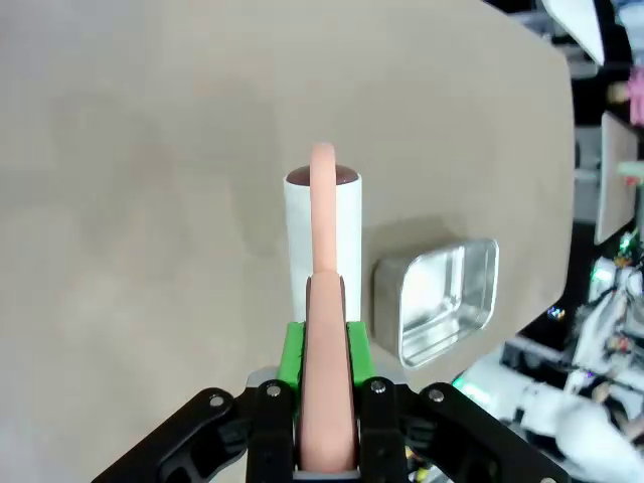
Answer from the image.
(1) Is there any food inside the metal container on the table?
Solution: No, it's empty.
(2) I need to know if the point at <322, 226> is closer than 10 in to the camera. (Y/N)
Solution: Y
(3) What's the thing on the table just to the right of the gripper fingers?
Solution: It's a shiny rectangular metal tray with rounded corners.
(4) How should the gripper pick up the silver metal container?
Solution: Pinch one of its side walls at the rim with one finger inside and one outside, then lift it straight up.
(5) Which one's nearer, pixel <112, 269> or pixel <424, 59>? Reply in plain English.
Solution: Of pixel <112, 269> and pixel <424, 59>, the lower depth value goes to pixel <112, 269>.
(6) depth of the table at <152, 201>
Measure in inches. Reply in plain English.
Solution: From the viewpoint of this photo, the table at <152, 201> is 10.2 in away.
